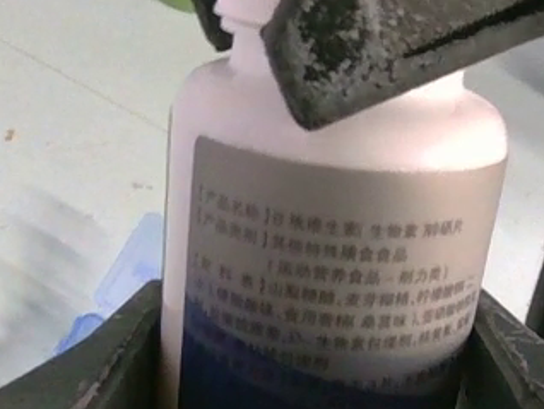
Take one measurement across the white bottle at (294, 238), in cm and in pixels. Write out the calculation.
Physical span ≈ 4.6 cm
Endpoints: (166, 212), (481, 278)
Span in pixels = √((481 − 166)² + (278 − 212)²) = 322 px
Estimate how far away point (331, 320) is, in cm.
9.7
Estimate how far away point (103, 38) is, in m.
0.337
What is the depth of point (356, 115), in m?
0.091
